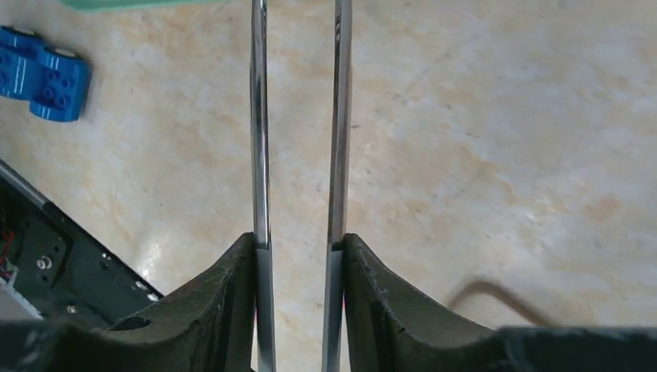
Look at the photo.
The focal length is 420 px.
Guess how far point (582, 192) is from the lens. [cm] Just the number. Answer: 26.2
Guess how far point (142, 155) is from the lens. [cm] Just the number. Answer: 35.2
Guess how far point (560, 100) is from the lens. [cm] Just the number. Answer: 25.4
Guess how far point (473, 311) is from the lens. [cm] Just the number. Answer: 29.7
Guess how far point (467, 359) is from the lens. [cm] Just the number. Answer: 4.1
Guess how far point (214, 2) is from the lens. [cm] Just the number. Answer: 30.3
